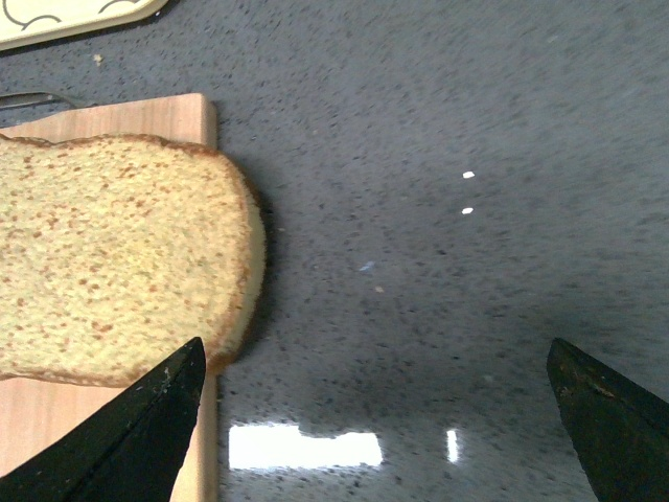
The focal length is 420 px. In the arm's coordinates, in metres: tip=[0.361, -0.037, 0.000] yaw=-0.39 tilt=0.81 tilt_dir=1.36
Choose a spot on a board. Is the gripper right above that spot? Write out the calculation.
Board: pixel (40, 412)
Where the gripper would land: (387, 359)
Offset right in the image ≈ -0.153 m
Offset up in the image ≈ -0.025 m
Image right, in the arm's axes = (cos(yaw), sin(yaw)) = (cos(-0.39), sin(-0.39)) = (0.925, -0.380)
Image up, in the arm's axes = (-sin(yaw), cos(yaw)) = (0.380, 0.925)
Move = offset right · image right + offset up · image up = -0.153 · (0.925, -0.380) + (-0.025) · (0.380, 0.925) = (-0.151, 0.035) m
Goal = tip + move = (0.361, -0.037) + (-0.151, 0.035) = (0.210, -0.002) m
Distance to move = √((-0.151)² + 0.035²) = 0.155 m
Lined up (within 0.02 m)? 0.155 ≥ 0.02, so no
